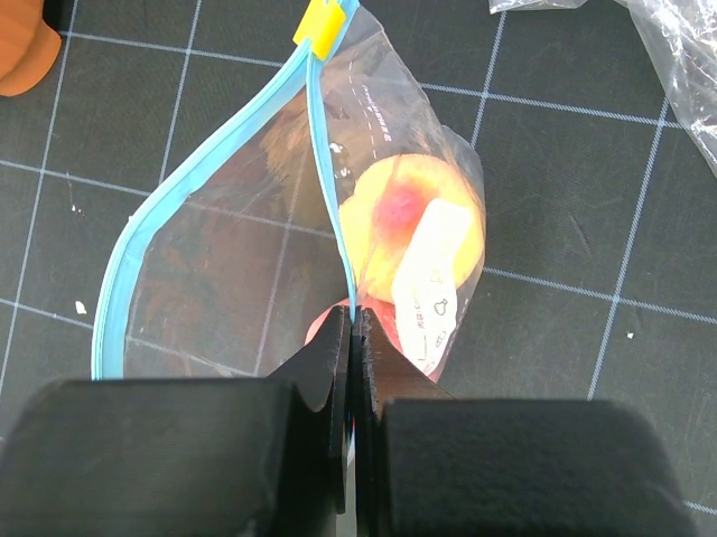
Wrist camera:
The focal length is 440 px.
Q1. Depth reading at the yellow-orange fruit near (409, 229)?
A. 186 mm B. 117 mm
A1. A

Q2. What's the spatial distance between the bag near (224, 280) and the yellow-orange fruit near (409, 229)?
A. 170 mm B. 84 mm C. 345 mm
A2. A

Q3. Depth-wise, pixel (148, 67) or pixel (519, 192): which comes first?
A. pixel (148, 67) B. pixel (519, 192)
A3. B

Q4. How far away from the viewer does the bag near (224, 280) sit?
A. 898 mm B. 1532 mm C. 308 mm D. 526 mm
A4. C

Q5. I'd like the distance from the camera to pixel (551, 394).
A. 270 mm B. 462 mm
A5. A

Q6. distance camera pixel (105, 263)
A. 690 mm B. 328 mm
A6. B

